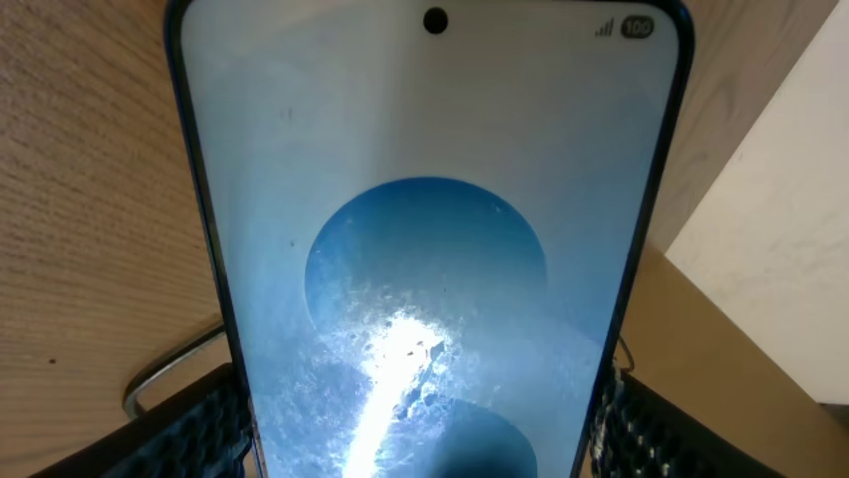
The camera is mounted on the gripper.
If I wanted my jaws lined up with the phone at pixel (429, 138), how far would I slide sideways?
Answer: 0.1 centimeters to the right
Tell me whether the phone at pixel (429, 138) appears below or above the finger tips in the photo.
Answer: above
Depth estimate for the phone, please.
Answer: approx. 7.0 centimeters
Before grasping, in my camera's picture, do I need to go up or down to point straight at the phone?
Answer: up
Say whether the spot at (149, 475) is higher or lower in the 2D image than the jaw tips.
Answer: lower
